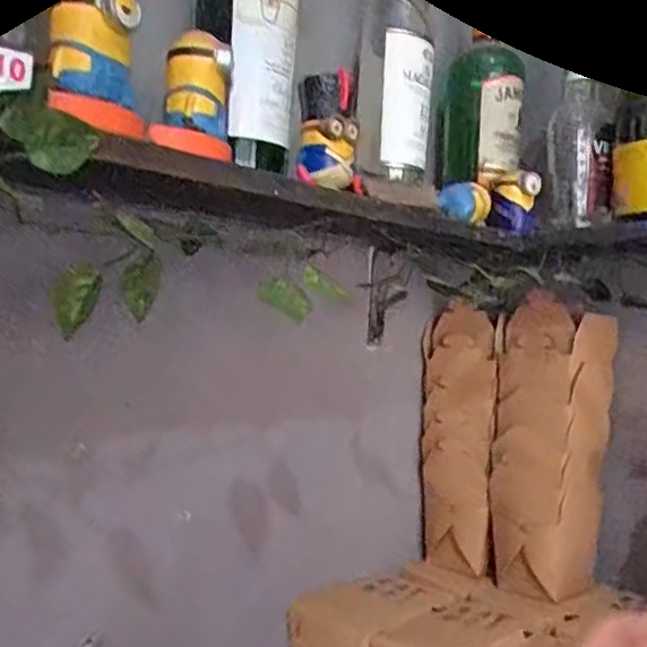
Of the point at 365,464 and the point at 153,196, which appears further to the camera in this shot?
the point at 365,464

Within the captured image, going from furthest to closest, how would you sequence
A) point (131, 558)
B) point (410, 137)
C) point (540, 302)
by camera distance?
point (540, 302) → point (410, 137) → point (131, 558)

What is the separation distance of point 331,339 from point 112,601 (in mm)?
296

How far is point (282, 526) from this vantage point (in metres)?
0.657

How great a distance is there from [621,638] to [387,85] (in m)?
0.499

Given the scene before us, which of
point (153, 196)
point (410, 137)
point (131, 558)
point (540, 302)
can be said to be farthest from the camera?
point (540, 302)

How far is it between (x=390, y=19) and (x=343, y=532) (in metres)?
0.513

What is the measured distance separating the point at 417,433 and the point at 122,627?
0.365m

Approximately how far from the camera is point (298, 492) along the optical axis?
0.668 metres

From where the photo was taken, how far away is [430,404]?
77.2 cm

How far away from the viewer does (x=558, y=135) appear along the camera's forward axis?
2.279 ft

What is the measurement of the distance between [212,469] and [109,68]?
0.349 metres

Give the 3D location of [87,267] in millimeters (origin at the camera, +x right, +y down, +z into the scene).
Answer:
(-124, -29, 362)

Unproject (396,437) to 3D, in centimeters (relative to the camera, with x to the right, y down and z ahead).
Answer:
(8.0, 12.4, 75.3)

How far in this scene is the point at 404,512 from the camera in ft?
2.483

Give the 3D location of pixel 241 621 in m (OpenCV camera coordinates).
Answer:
(-0.076, 0.275, 0.635)

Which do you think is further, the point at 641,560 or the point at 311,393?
the point at 641,560

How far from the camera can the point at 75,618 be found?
527 millimetres

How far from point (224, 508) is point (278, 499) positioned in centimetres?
6.3

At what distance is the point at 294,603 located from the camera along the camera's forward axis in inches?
25.96

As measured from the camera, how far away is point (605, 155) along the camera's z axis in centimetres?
67.6

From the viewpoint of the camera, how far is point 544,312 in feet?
2.348
